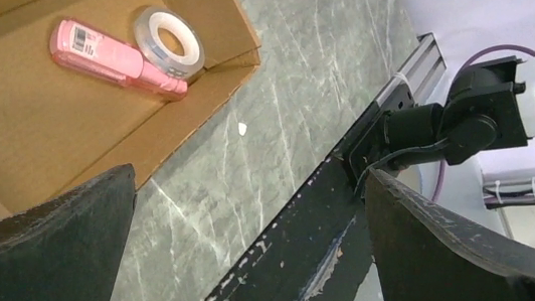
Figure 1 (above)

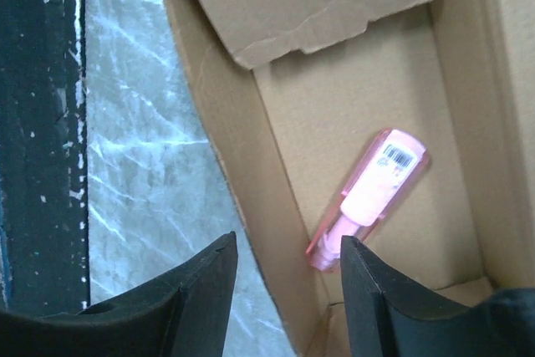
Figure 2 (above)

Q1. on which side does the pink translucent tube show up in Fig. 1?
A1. Left

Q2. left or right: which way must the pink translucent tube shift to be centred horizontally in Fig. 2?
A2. Left

